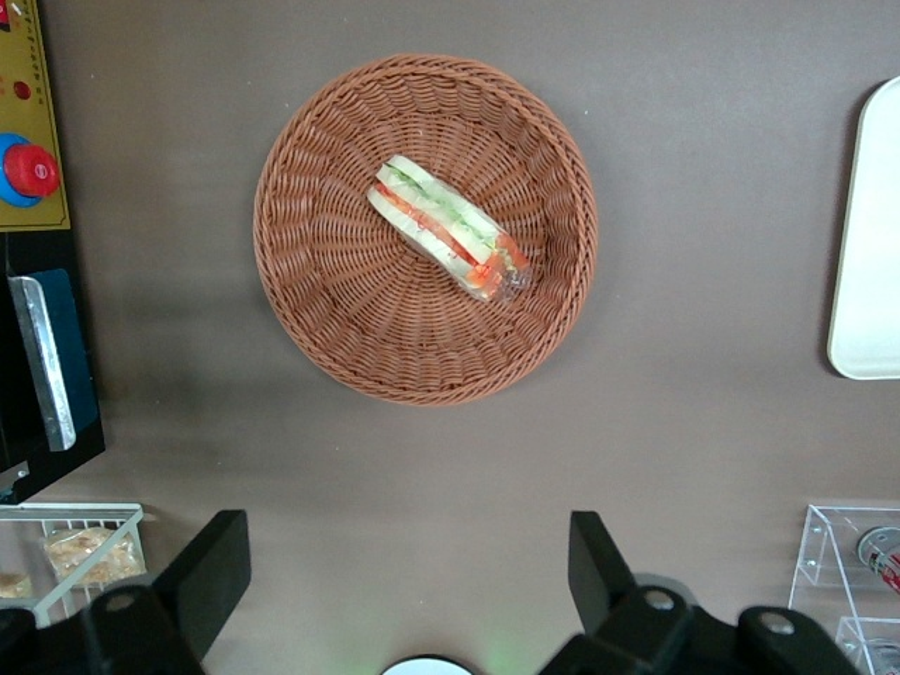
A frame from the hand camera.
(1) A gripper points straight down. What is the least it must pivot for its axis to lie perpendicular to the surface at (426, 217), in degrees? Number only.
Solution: 44
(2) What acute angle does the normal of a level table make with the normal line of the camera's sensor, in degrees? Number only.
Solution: 16
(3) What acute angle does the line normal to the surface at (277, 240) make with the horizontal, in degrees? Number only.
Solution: 23
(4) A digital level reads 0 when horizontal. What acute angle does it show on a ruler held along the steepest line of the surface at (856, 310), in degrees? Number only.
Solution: 2
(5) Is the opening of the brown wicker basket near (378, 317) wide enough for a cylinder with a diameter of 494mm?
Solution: no
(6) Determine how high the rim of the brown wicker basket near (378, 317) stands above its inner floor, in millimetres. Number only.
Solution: 48
